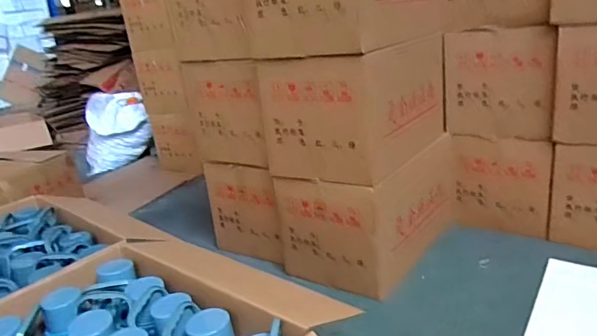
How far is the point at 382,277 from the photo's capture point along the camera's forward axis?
1.530 metres

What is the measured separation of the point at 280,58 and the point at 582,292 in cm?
121.3

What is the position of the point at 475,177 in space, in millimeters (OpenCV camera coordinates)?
(712, 40, 1890)

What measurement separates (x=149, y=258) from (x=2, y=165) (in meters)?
1.128

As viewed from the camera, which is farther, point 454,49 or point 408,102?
point 454,49

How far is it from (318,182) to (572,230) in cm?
95.6

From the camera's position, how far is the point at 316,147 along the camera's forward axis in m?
1.513

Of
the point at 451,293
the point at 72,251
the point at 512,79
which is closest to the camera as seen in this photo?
the point at 72,251

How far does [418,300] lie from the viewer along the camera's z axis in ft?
4.897

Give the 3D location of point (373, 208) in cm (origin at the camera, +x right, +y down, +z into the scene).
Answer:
(23.6, 12.7, 147.6)

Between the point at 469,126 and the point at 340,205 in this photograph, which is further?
the point at 469,126

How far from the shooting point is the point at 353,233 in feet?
5.015

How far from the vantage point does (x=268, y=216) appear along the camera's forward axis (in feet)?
5.996

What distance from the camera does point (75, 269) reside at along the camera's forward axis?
1.153m

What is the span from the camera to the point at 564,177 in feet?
5.494

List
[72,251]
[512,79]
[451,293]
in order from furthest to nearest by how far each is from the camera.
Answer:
1. [512,79]
2. [451,293]
3. [72,251]

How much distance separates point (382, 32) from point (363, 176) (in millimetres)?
434

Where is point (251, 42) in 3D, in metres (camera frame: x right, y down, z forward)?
(-0.152, -0.406, 1.526)

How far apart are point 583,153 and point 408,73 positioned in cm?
66.5

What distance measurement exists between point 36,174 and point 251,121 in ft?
3.432

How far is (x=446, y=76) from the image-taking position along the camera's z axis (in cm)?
180.7

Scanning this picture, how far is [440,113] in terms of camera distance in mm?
1868
